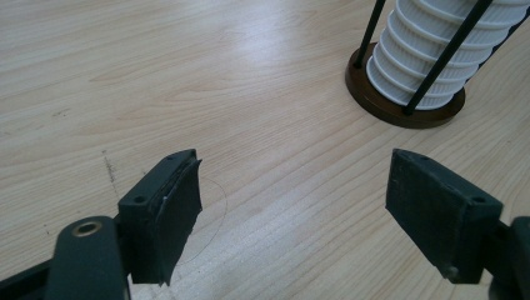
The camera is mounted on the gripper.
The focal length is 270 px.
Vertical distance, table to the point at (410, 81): 1.4 in
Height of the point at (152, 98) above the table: 0.0 in
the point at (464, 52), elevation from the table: 2.6 in
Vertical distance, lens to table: 6.8 in
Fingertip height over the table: 2.9 in
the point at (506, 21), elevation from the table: 3.5 in
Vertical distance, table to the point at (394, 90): 0.9 in
